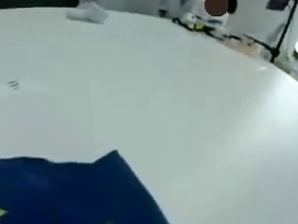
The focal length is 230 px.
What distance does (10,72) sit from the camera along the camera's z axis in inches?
11.69

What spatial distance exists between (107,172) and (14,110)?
134mm

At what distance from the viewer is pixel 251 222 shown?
205 millimetres

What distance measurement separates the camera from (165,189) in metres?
0.208

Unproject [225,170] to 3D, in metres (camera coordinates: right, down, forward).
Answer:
(0.093, 0.068, 0.263)

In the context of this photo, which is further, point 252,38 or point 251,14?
point 251,14

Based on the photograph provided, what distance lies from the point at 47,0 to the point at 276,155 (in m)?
2.536

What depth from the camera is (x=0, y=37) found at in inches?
16.00

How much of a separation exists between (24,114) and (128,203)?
0.506 ft

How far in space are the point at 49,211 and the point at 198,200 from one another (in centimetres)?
13.7

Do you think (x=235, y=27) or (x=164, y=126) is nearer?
(x=164, y=126)

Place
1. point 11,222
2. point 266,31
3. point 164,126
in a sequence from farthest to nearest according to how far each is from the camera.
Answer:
point 266,31, point 164,126, point 11,222

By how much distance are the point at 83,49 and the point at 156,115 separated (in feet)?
0.780

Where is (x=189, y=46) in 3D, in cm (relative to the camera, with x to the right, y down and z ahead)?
(14.5, -23.5, 79.6)

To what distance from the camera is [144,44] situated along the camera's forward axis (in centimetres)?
61.7

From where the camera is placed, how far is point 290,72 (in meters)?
2.557

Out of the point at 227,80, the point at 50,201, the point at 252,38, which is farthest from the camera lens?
the point at 252,38

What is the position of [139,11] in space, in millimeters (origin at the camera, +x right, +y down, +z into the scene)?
(-44, -574, 1233)

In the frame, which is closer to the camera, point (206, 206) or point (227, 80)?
point (206, 206)

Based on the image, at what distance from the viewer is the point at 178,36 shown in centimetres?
88.6

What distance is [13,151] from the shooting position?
18.4 centimetres

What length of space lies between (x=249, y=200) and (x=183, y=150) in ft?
0.323

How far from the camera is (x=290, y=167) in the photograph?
1.088 feet
